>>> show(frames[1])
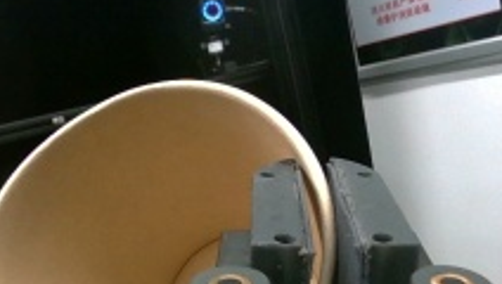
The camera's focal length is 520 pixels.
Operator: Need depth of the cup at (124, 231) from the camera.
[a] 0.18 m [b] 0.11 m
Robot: [a] 0.18 m
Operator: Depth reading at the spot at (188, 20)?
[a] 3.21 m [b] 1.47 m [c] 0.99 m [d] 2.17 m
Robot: [b] 1.47 m
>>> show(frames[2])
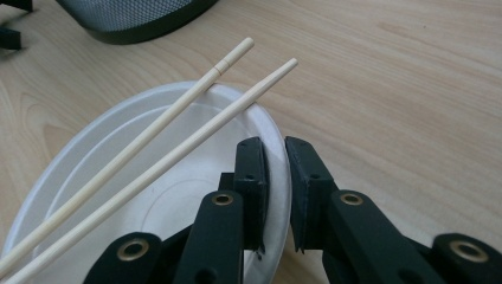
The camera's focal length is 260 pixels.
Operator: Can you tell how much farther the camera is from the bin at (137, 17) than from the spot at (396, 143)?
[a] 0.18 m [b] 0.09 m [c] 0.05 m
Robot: [b] 0.09 m
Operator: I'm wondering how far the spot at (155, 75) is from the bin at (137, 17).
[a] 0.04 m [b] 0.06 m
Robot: [b] 0.06 m
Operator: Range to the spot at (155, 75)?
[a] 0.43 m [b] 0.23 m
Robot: [b] 0.23 m
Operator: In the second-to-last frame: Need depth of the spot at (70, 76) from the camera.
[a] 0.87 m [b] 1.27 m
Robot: [b] 1.27 m
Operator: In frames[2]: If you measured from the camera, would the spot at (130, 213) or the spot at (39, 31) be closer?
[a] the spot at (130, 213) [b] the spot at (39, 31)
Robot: [a] the spot at (130, 213)
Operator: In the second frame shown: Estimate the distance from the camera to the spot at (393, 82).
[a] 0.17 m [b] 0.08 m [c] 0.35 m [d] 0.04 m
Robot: [a] 0.17 m
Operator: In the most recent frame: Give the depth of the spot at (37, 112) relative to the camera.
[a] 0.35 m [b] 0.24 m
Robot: [b] 0.24 m
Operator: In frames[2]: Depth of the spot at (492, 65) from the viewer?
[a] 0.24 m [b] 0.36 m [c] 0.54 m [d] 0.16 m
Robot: [d] 0.16 m
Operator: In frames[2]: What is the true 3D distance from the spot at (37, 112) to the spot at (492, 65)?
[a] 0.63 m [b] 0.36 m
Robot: [b] 0.36 m
